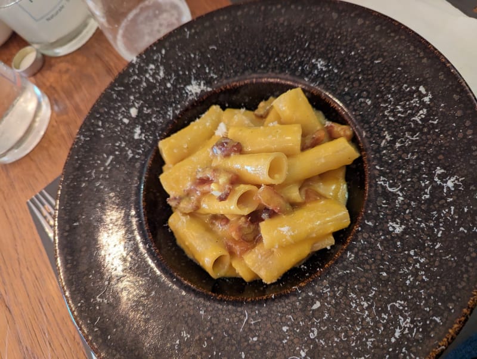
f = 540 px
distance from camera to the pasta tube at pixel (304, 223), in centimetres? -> 28.4 cm
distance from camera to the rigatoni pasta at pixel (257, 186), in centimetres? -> 29.6 cm
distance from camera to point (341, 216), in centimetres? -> 28.4 cm
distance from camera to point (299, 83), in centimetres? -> 31.2 cm
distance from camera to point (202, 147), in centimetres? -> 32.9 cm
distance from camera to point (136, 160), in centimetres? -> 32.0 cm
